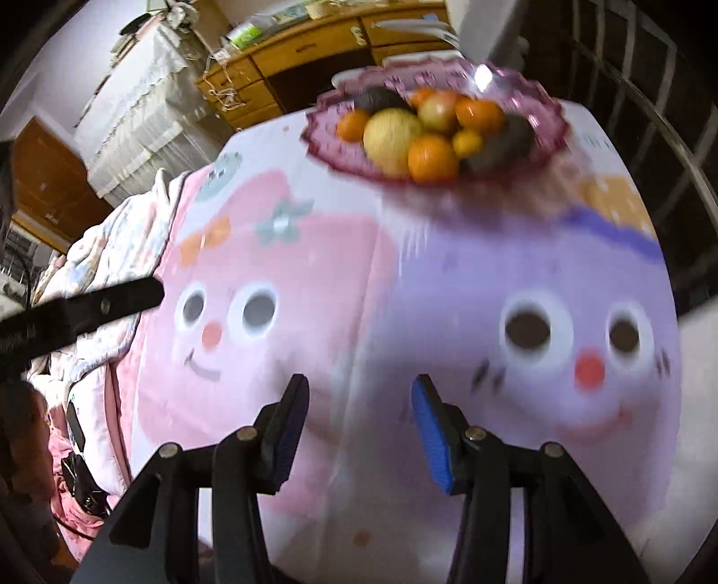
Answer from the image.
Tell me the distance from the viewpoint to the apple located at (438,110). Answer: I'd estimate 21.6 centimeters.
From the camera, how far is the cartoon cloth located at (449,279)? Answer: It's about 21.5 centimeters away.
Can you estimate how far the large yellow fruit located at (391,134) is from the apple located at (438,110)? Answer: I'd say 7.8 centimeters.
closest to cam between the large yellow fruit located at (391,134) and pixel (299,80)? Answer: The nearer one is the large yellow fruit located at (391,134).
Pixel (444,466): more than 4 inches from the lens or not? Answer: No.
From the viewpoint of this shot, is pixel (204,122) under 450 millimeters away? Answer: No.
